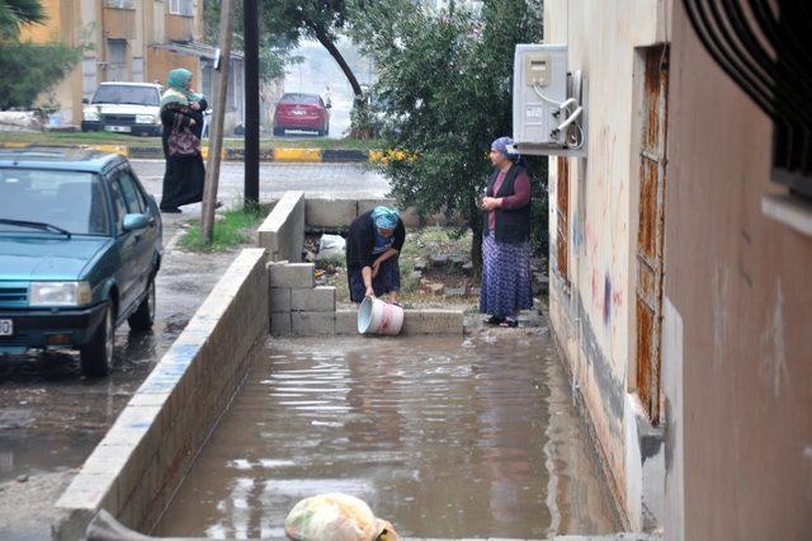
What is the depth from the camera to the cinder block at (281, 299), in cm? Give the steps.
Opposite edges: (280, 287), (280, 311)
True span parallel to the image plane ≈ 23.1 cm
Span in the image = 311 − 287 = 24 px
Focal length ≈ 1440 px
Depth = focal length × true span ÷ span in the image = 1440 × 23.1 ÷ 24 = 1386.0 cm
